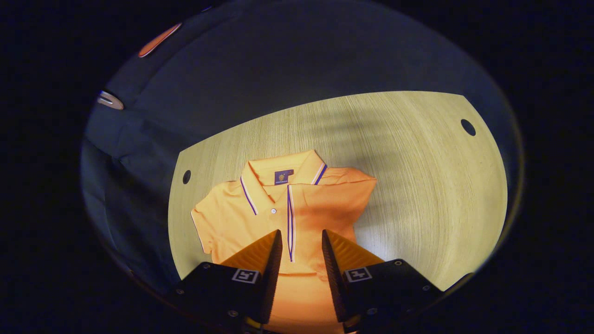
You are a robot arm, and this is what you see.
Prompt: From the camera, how far is pixel 264,172? Tell me briefly.
Response: I'd estimate 29 cm.

Prompt: The worktop @ 417,185 vs pixel 331,83: is the first one farther from the camera?
Response: no

Prompt: In terms of depth, which comes first from the camera: pixel 265,94 or pixel 308,195? Tell me briefly.
Response: It looks like pixel 308,195 is nearer.

